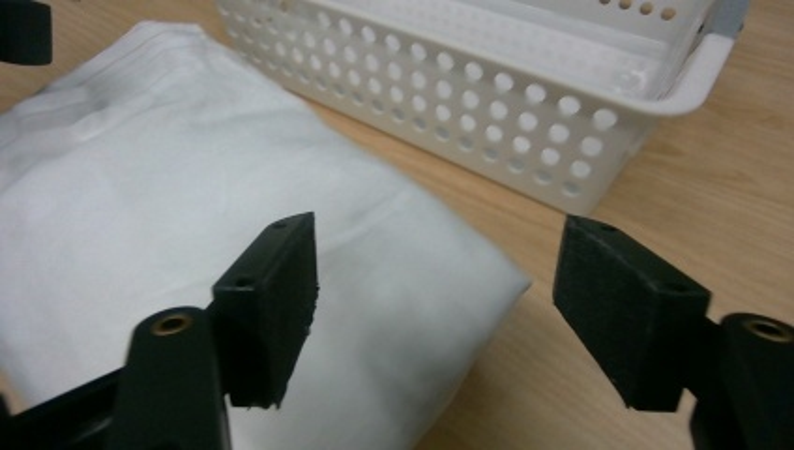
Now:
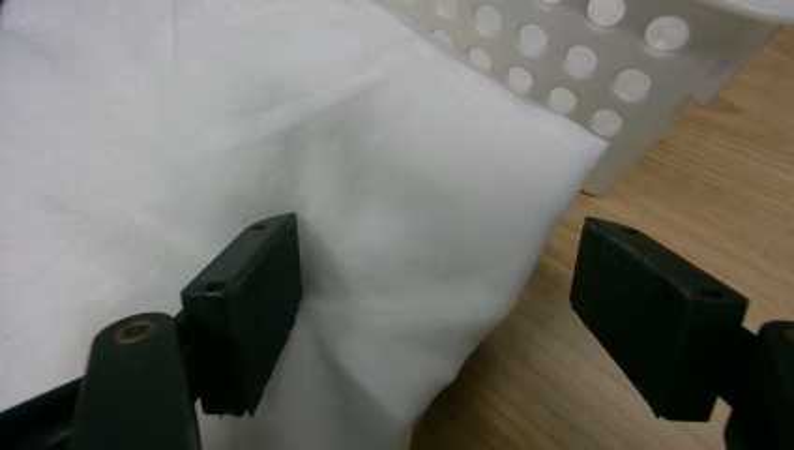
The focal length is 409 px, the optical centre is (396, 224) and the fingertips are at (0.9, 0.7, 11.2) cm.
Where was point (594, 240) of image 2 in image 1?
[573, 237]
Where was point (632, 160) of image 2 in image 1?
[602, 190]
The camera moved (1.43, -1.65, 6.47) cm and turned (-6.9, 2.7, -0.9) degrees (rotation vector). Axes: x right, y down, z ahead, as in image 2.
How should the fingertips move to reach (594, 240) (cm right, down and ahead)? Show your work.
In image 1: (573, 237)
Lens distortion: small
Without the rotation = (573, 237) rotated by (6.9, -2.7, 0.9) degrees = (551, 190)
Shift in y = 190 - 240 = -50 px
Pixels from centre = 190 - 224 = -34 px
Depth = (focal length * move down - pixels from centre * move ahead) / shift = (409 * (-1.65) - (-34) * 6.47) / (-50) = (-674.85 - (-219.98)) / (-50) = -454.87 / (-50) = 9.1 cm
Right of the camera = (x - centre x) * depth / focal length = (594 - 396) * 9.1 / 409 = 4.4 cm
Down from the camera = (y - centre y) * depth / focal length = (240 - 224) * 9.1 / 409 = 0.4 cm
From the fingertips = (right, down, depth) - fingertips = (4.4, 0.4, 9.1) - (0.9, 0.7, 11.2) = (3.5, -0.3, -2.1) cm
Is that point where the fingertips would close? maybe
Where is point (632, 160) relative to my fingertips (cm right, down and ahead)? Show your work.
In image 1: (602, 190)
Lens distortion: small
Without the rotation = (602, 190) rotated by (6.9, -2.7, 0.9) degrees = (582, 144)
Shift in x = 582 - 632 = -50 px
Pixels from centre = 582 - 396 = 186 px
Depth = (focal length * move right - pixels from centre * move ahead) / shift = (409 * 1.43 - 186 * 6.47) / (-50) = (584.87 - 1203.42) / (-50) = -618.55 / (-50) = 12.4 cm
Right of the camera = (x - centre x) * depth / focal length = (632 - 396) * 12.4 / 409 = 7.2 cm
Down from the camera = (y - centre y) * depth / focal length = (160 - 224) * 12.4 / 409 = -1.9 cm
From the fingertips = (right, down, depth) - fingertips = (7.2, -1.9, 12.4) - (0.9, 0.7, 11.2) = (6.3, -2.6, 1.2) cm
Is that point where the fingertips would close? no
